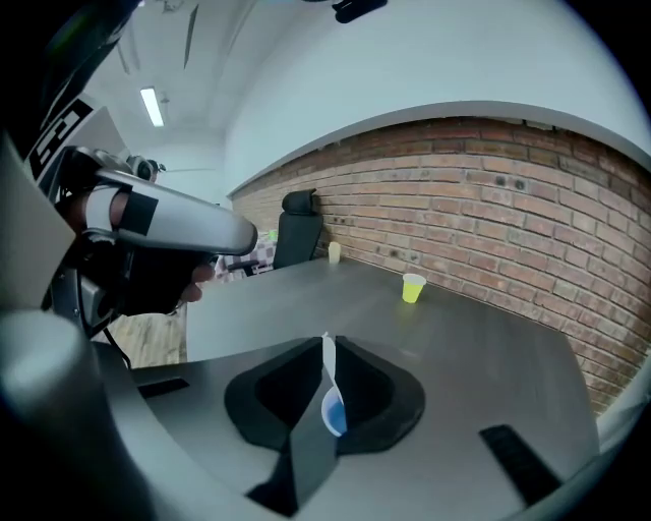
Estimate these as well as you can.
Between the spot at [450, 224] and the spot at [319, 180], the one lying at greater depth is the spot at [319, 180].
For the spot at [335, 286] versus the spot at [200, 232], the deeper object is the spot at [335, 286].
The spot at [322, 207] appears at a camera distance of 36.6 inches.
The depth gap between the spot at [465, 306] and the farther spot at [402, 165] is 5.7 inches.
